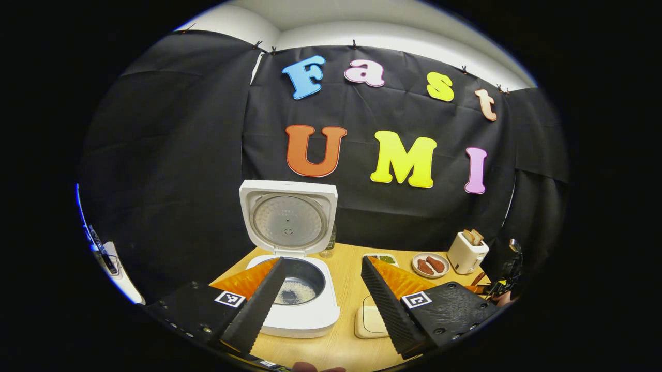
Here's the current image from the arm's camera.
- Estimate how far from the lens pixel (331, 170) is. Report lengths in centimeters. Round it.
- 79 cm or so.
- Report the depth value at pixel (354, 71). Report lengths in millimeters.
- About 673 mm from the camera.
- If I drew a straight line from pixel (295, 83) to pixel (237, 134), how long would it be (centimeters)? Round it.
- Looks like 45 cm.
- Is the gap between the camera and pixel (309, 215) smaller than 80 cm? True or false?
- True.
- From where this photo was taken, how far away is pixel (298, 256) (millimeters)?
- Approximately 436 mm.
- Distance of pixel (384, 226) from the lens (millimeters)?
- Pixel (384, 226) sits about 784 mm away.
